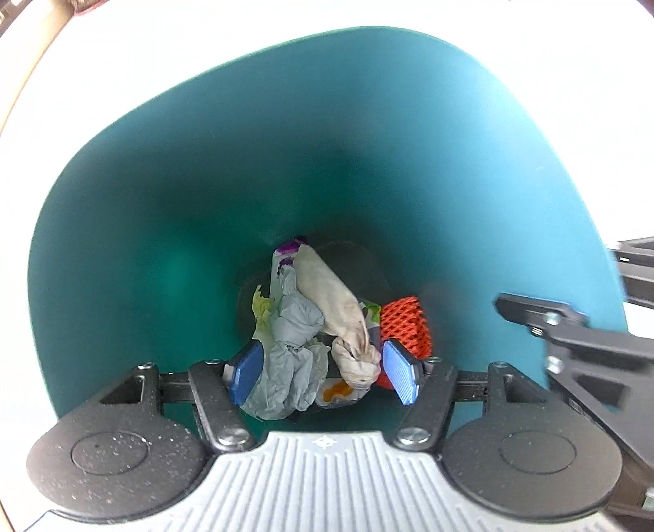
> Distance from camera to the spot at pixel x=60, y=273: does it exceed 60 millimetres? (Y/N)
Y
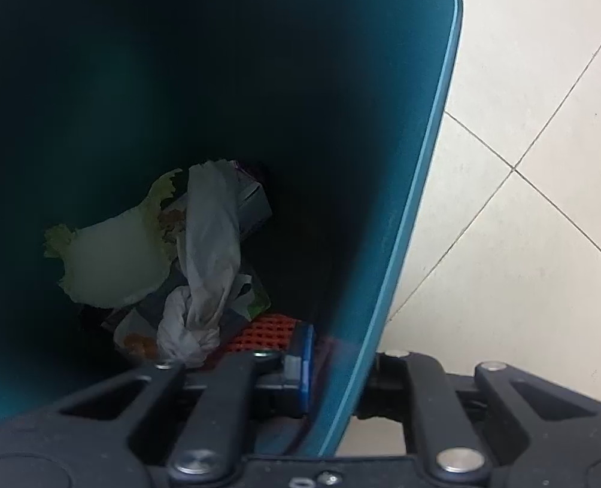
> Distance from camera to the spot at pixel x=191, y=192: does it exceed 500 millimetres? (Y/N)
N
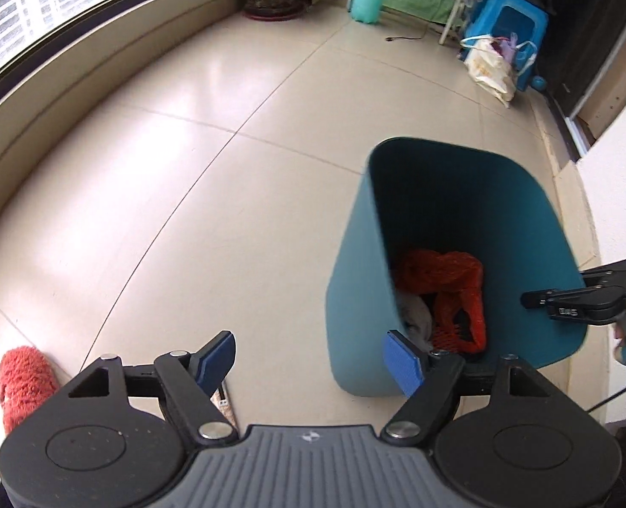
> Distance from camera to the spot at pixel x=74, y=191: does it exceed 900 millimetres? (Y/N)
N
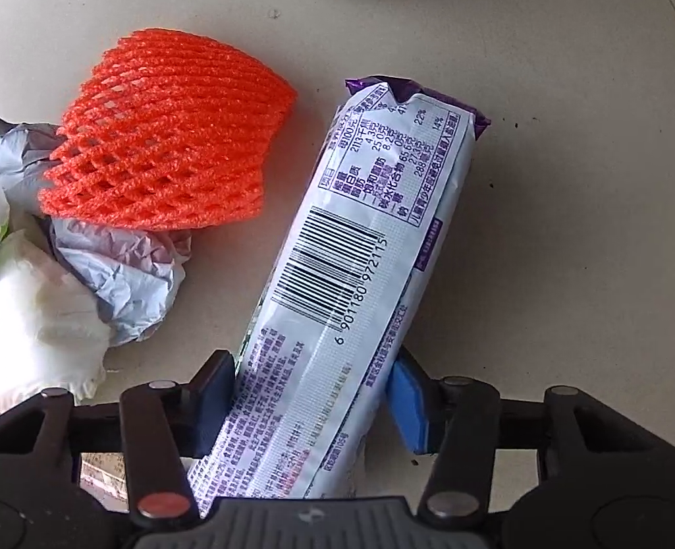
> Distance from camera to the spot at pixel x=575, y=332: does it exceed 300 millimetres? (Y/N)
N
